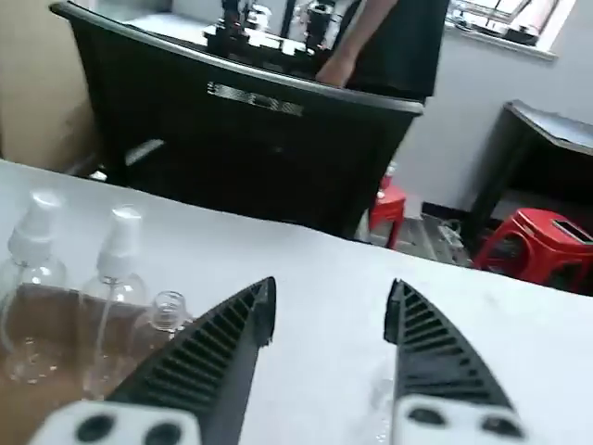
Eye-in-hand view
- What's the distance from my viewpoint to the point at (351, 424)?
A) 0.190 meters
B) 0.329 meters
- B
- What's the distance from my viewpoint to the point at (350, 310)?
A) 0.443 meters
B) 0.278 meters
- A
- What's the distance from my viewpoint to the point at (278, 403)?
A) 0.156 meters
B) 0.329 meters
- B
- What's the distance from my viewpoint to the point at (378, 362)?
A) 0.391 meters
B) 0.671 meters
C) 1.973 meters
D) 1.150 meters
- A
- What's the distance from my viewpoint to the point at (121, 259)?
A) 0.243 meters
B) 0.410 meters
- A
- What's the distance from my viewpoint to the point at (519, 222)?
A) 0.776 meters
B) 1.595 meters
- B
